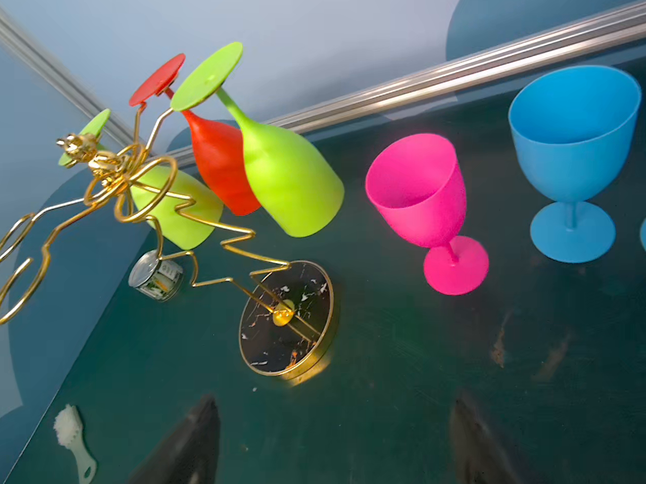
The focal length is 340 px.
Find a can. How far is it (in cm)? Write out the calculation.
Pixel: (156, 277)
Opposite edges: (134, 264), (178, 288)
Span in pixels = √((178 − 134)² + (288 − 264)²) = 50 px
Real span ≈ 9.9 cm
Depth = focal length × real span ÷ span in pixels = 340 × 9.9 ÷ 50 = 67.3 cm
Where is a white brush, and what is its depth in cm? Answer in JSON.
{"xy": [67, 424], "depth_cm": 58.6}
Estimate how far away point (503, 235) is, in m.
0.409
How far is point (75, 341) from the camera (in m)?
0.766
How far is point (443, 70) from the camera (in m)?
0.509
